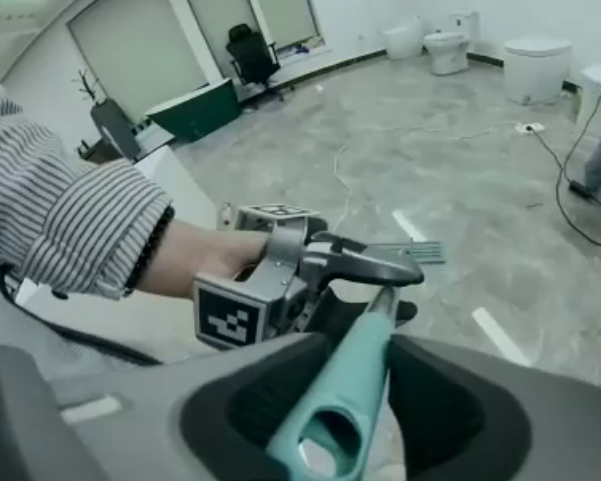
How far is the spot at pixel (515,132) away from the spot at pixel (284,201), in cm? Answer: 165.1
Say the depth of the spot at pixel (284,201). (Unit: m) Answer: 1.530
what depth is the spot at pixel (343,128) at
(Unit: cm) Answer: 188.7
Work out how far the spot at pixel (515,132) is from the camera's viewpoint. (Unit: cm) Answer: 110.5
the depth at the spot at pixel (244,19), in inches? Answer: 109.0
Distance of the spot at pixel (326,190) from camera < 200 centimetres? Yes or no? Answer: Yes
